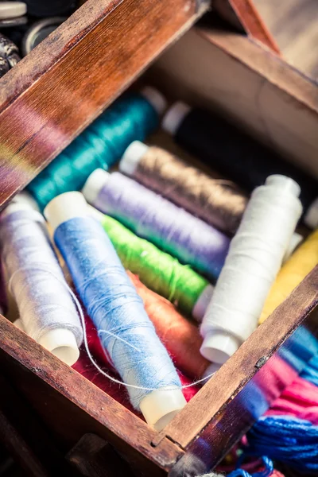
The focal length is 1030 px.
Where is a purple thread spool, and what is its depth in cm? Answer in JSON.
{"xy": [159, 220], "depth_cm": 29.3}
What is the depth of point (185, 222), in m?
0.292
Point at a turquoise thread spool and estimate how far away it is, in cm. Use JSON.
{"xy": [100, 144], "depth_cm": 30.4}
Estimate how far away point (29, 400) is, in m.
0.271
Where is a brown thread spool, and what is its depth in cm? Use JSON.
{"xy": [186, 185], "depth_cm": 29.9}
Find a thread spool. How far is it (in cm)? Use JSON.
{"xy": [116, 310], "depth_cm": 26.4}
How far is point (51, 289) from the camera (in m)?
0.267
